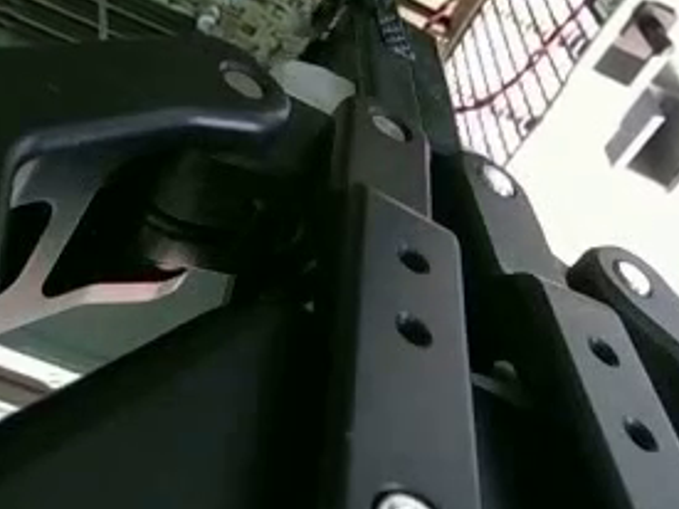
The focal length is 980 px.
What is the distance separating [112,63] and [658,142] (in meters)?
0.325

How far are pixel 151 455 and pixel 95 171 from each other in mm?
37

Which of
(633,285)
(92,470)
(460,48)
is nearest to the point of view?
(92,470)

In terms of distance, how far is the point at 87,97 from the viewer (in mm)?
99

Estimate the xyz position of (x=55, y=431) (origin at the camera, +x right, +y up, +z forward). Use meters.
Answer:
(-0.020, -0.013, 0.071)

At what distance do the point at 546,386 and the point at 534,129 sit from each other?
13.0cm

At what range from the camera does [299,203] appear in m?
0.115

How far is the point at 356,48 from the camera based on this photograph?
148mm

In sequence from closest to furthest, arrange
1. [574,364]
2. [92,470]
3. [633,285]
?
[92,470] < [574,364] < [633,285]

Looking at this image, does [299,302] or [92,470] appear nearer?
[92,470]

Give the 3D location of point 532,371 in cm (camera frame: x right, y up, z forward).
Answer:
(1.9, -1.1, 10.0)

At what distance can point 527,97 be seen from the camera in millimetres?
241

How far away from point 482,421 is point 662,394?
0.096 ft

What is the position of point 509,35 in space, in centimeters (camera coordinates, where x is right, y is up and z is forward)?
(5.0, 6.4, 28.5)

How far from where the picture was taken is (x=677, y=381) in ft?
0.370

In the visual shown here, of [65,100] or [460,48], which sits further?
[460,48]

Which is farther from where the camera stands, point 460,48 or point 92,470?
point 460,48

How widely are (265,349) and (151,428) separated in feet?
0.051

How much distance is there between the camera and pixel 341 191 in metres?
0.106

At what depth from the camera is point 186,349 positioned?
0.084m

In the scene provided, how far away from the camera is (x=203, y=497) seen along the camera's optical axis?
0.072 m

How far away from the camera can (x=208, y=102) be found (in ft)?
0.355

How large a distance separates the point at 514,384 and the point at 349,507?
0.038 m
